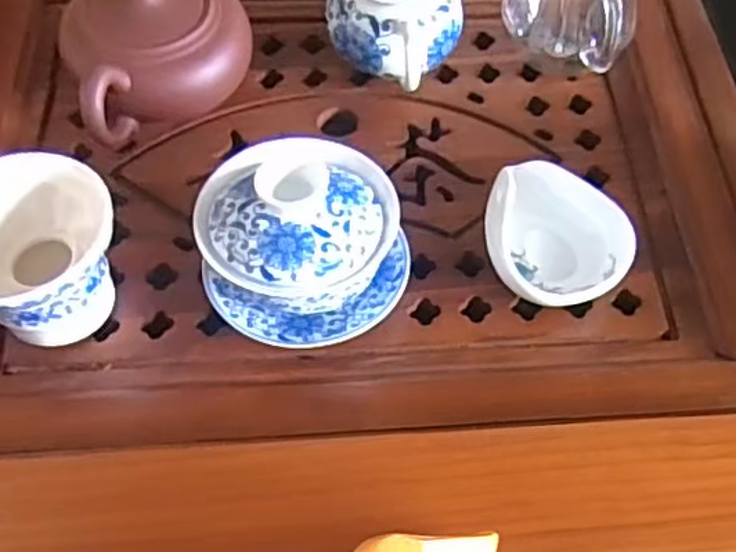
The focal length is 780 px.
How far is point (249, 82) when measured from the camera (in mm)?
517

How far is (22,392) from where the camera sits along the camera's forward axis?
389 mm

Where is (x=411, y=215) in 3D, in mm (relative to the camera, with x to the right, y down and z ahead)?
(26, -33, 450)

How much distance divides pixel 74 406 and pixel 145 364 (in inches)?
1.53

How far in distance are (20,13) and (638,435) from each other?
46.7 centimetres

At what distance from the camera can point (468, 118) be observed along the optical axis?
19.37 inches

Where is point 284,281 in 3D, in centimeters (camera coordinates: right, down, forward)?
(-3.6, 0.4, 35.3)

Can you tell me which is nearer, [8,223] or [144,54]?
[8,223]

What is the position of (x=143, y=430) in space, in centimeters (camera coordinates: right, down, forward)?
(-10.4, 7.4, 36.9)

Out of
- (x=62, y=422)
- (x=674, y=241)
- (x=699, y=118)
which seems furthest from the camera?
(x=699, y=118)

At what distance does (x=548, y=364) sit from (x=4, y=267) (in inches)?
10.47

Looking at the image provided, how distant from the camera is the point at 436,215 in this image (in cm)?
44.9

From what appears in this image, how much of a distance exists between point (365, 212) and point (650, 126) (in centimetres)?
21.5

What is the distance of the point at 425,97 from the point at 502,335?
0.178 m

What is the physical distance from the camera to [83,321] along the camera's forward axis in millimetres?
405

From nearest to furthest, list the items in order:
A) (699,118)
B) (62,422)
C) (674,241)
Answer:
(62,422) < (674,241) < (699,118)

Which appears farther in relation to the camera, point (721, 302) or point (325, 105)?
point (325, 105)

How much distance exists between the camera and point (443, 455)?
0.332 m

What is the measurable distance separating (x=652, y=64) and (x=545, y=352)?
22.8cm

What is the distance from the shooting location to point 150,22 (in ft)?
1.510

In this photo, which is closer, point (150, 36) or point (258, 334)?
point (258, 334)

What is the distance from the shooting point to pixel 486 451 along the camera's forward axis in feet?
1.085

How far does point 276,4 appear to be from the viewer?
55.1cm
